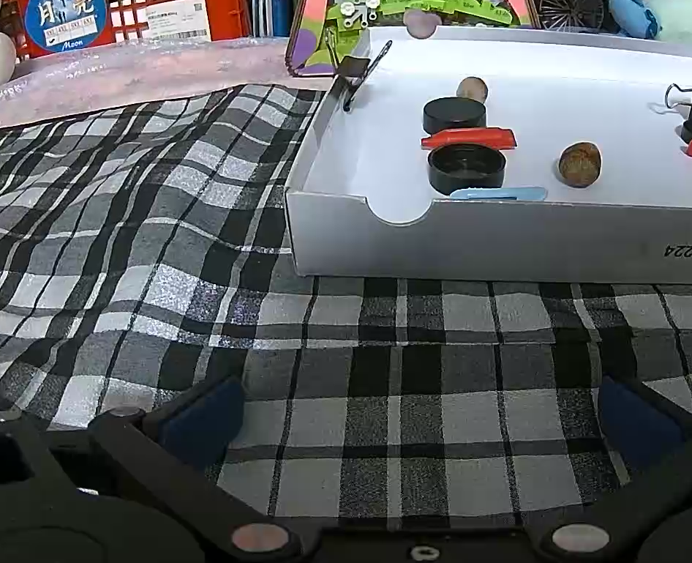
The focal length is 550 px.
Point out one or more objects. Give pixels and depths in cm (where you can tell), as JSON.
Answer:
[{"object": "pale blue clip", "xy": [496, 193]}, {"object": "shallow white tray", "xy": [611, 247], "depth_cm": 16.7}, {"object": "nut", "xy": [579, 165], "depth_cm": 21.7}, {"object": "binder clip", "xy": [363, 70], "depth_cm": 27.3}, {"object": "plaid cloth", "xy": [61, 241], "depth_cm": 22.6}]

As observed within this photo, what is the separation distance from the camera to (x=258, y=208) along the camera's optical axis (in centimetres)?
23.2

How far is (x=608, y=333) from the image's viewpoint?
16.0 centimetres

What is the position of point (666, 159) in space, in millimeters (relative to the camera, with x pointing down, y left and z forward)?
(-61, -162, 240)

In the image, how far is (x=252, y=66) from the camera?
0.381 metres

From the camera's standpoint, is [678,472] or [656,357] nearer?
[678,472]

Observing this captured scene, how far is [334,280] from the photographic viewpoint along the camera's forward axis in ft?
0.632

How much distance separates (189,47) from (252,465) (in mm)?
392

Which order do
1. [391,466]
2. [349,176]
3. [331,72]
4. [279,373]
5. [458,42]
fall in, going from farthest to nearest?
[331,72]
[458,42]
[349,176]
[279,373]
[391,466]

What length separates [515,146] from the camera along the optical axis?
253mm

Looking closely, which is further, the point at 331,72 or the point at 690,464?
the point at 331,72

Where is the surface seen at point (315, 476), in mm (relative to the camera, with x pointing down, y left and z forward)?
(51, 9, 137)

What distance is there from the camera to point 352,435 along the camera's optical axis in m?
0.146

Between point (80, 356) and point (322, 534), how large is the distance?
140 mm

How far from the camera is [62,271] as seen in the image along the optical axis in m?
0.212

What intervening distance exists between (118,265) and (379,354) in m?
0.112

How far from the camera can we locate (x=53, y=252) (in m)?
0.222

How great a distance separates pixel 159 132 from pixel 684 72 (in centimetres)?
35.4
